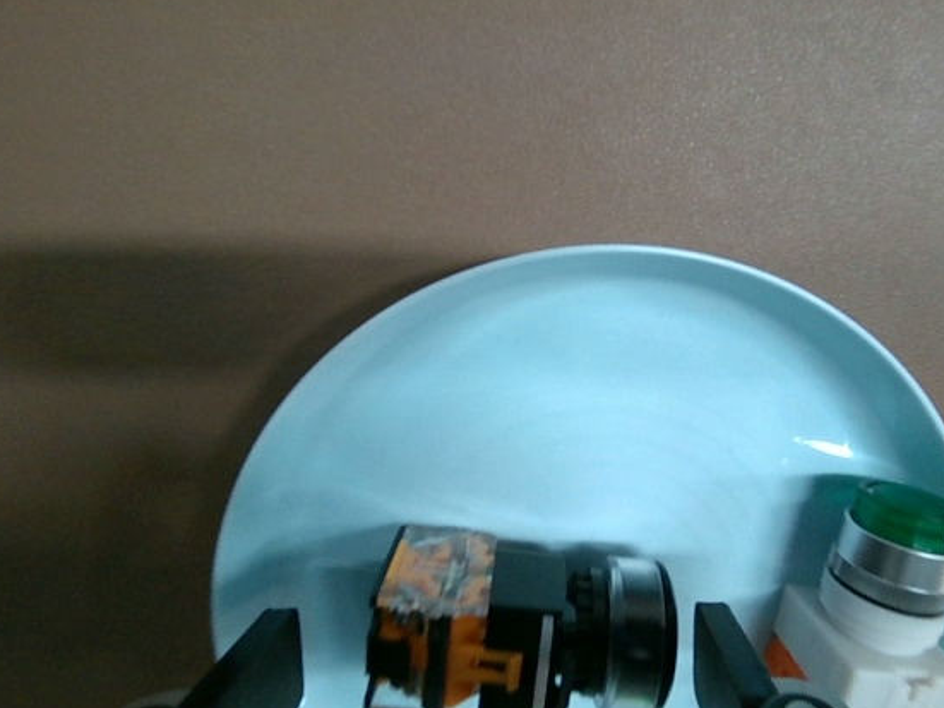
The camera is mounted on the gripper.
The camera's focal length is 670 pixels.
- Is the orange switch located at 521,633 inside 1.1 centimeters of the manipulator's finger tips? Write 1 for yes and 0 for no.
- 0
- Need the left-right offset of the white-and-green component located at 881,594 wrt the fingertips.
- right: 0.087 meters
